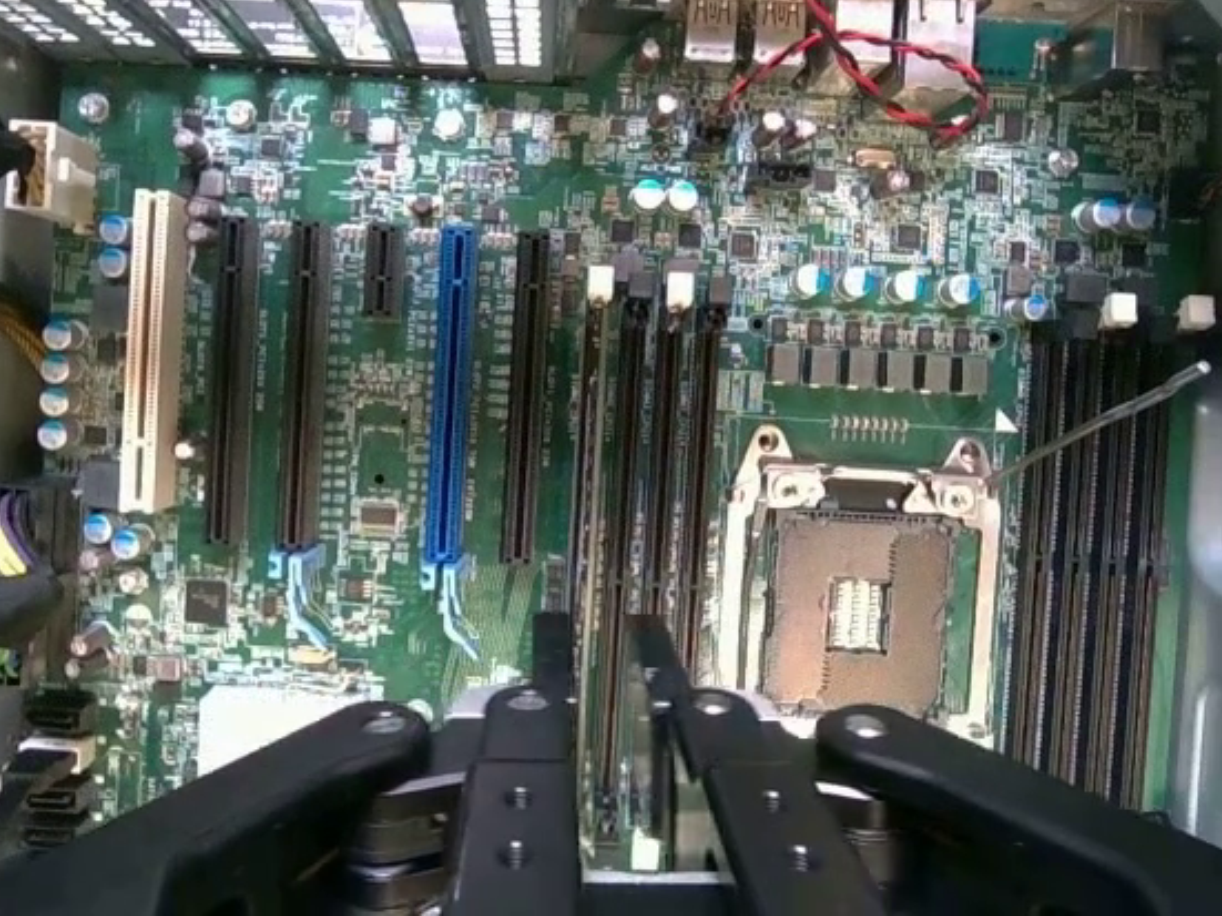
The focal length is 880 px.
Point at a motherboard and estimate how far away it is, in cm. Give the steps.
Location: (426, 362)
Opposite edges: (64, 475), (1183, 428)
Span in the image = √((1183 − 64)² + (475 − 428)²) = 1120 px
Physical span ≈ 31.5 cm
Depth = focal length × physical span / span in the image = 880 × 31.5 / 1120 = 24.8 cm
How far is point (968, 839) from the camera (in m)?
0.088
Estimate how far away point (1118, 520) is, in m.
0.241
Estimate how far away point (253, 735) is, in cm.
24.0
